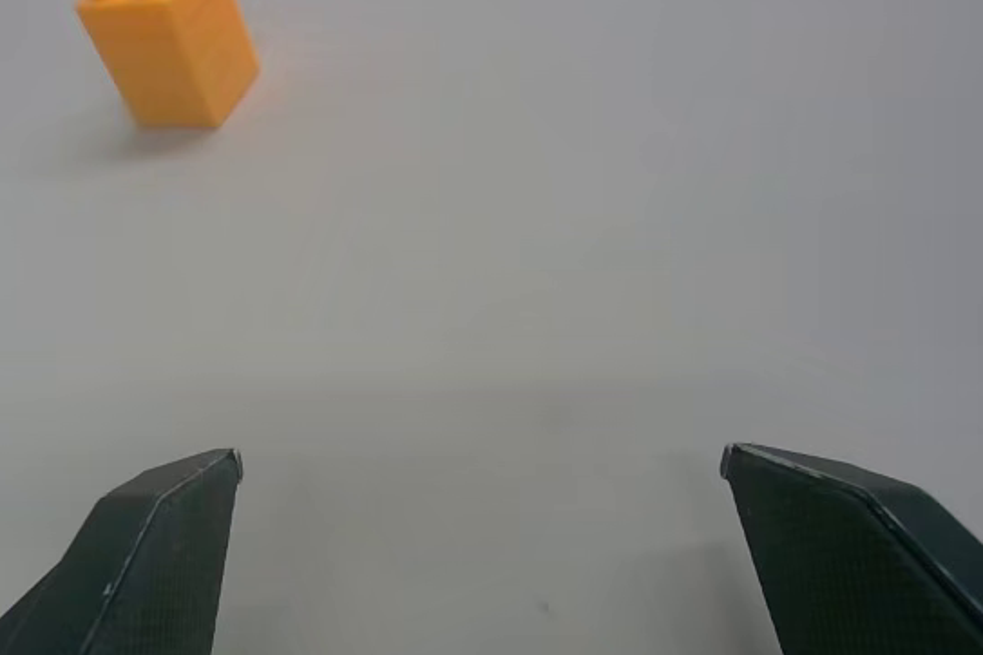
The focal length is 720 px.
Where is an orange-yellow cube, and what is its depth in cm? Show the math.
Position in the image: (171, 49)
Edges: (100, 55), (256, 55)
Size in the image = 256 − 100 = 156 px
Actual size ≈ 4.6 cm
Depth = focal length × actual size / size in the image = 720 × 4.6 / 156 = 21.2 cm
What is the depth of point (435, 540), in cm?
11.9
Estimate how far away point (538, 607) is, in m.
0.109
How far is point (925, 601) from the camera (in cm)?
6.3
